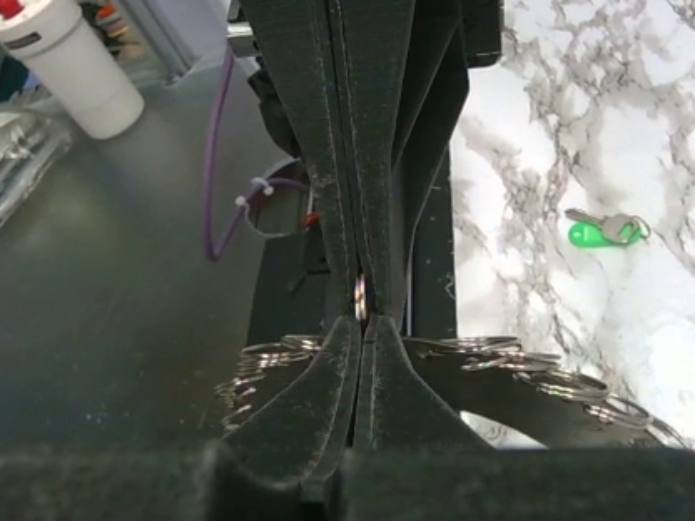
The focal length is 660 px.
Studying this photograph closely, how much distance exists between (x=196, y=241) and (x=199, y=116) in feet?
0.64

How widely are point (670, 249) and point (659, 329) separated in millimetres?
63

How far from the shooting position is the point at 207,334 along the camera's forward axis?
0.53 m

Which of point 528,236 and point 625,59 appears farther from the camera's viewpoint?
point 625,59

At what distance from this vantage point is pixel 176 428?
0.49m

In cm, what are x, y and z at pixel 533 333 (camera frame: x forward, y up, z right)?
(42.6, -4.8, 12.3)

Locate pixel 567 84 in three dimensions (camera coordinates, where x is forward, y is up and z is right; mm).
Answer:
(557, 154, 192)

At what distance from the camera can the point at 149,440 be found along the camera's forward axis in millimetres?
489

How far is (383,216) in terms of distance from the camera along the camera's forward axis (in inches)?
5.56

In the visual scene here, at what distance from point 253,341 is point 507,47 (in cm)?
36.7

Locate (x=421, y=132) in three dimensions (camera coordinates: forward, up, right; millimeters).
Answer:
(172, 34, 20)

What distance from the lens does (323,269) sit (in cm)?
52.4

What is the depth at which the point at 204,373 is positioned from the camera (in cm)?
50.9

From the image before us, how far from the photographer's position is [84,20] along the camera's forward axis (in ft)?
2.32

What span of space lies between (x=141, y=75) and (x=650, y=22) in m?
0.59

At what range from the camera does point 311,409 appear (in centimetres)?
9.1

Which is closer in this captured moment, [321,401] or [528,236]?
[321,401]

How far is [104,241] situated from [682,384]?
529 millimetres

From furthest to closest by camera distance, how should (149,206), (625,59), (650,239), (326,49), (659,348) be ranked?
(149,206), (625,59), (650,239), (659,348), (326,49)

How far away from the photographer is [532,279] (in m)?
0.45

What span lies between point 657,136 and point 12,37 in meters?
0.61

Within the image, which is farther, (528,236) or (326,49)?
(528,236)

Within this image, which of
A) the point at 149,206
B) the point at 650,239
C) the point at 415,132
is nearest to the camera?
the point at 415,132
